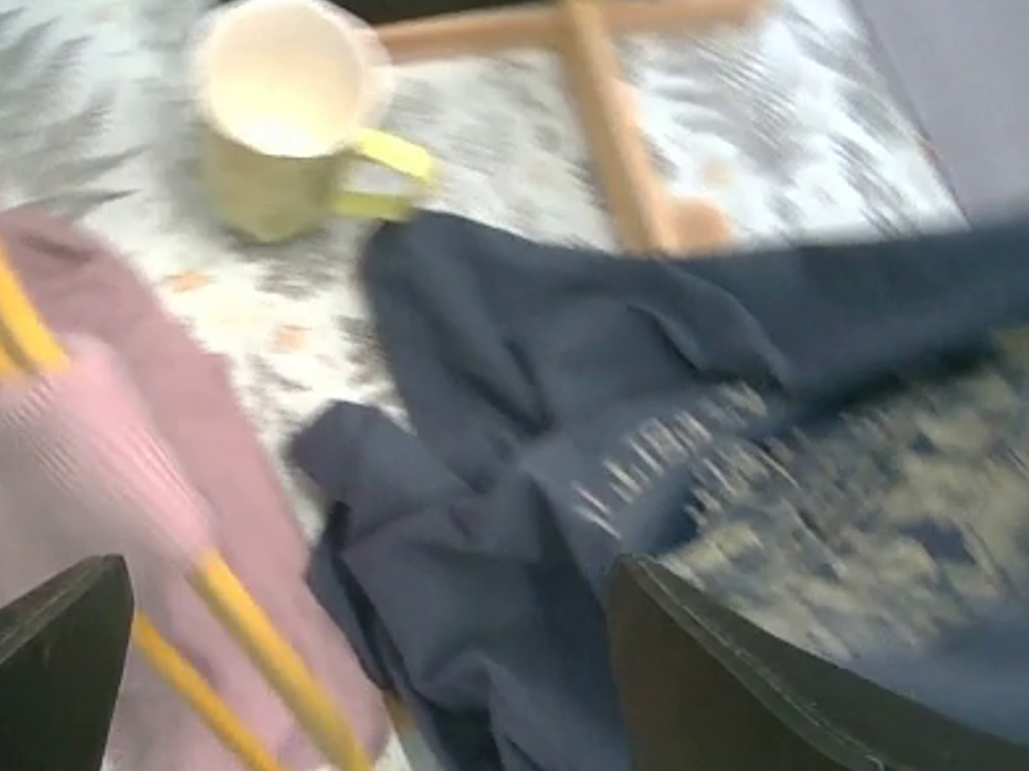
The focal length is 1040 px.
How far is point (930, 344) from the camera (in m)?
0.425
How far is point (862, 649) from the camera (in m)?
0.315
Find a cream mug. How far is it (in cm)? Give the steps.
Pixel: (290, 72)
Endpoints: (201, 130), (389, 94)
Size in pixels = sqrt((389 - 201)^2 + (130 - 94)^2) = 191 px
True size: about 8.5 cm
Distance = focal length * true size / size in pixels = 1040 * 8.5 / 191 = 46.3 cm
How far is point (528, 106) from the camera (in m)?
0.607
